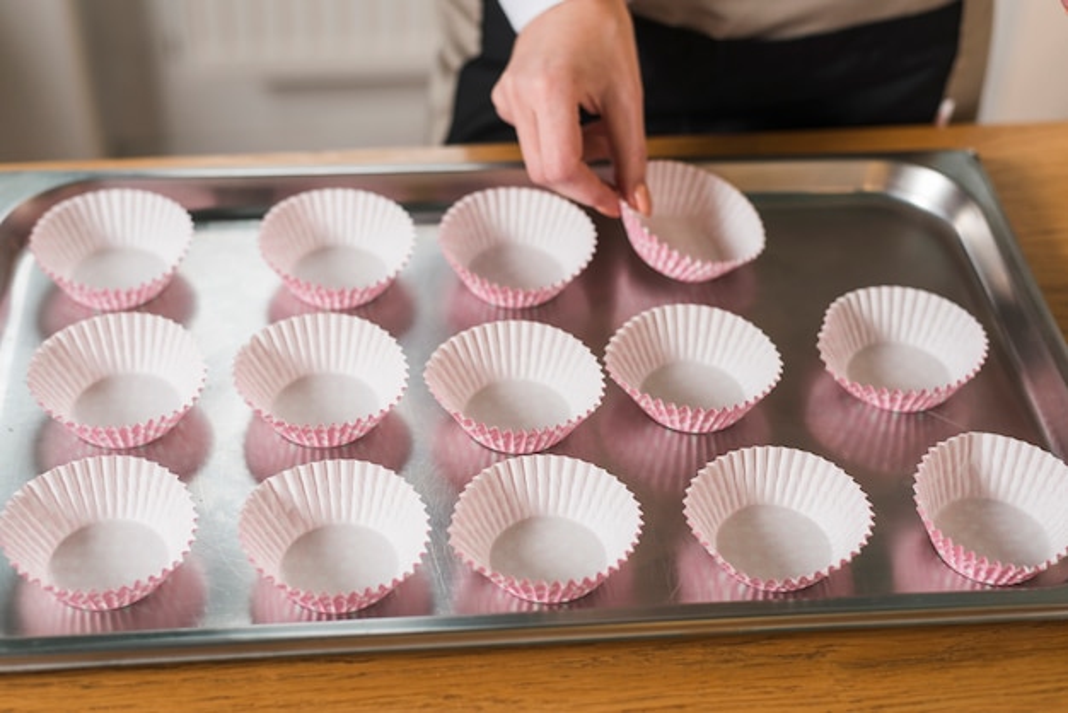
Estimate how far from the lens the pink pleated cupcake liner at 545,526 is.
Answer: Around 778 millimetres
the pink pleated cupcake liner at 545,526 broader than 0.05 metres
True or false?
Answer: True
